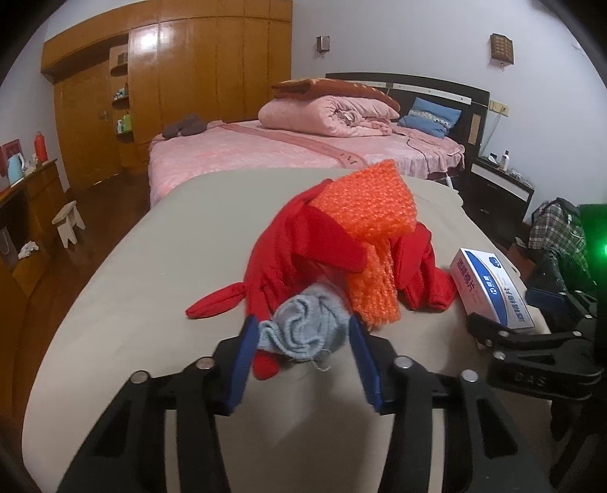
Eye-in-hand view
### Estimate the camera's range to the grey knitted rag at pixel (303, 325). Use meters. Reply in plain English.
The camera sees the grey knitted rag at pixel (303, 325) at a depth of 0.127 meters.

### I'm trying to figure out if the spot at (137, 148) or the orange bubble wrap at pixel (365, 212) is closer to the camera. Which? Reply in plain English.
Between the spot at (137, 148) and the orange bubble wrap at pixel (365, 212), the one closer to the camera is the orange bubble wrap at pixel (365, 212).

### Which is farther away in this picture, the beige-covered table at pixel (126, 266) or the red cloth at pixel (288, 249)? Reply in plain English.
Looking at the beige-covered table at pixel (126, 266) and the red cloth at pixel (288, 249), the one further back is the beige-covered table.

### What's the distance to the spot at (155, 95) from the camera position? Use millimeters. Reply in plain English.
The camera is separated from the spot at (155, 95) by 1857 millimeters.

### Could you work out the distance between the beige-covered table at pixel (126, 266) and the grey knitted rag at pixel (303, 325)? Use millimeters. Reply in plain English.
In the real scene, the beige-covered table at pixel (126, 266) and the grey knitted rag at pixel (303, 325) are separated by 225 millimeters, point to point.

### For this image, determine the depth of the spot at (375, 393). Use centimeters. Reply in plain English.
The spot at (375, 393) lies at roughly 6.5 centimeters from the camera.

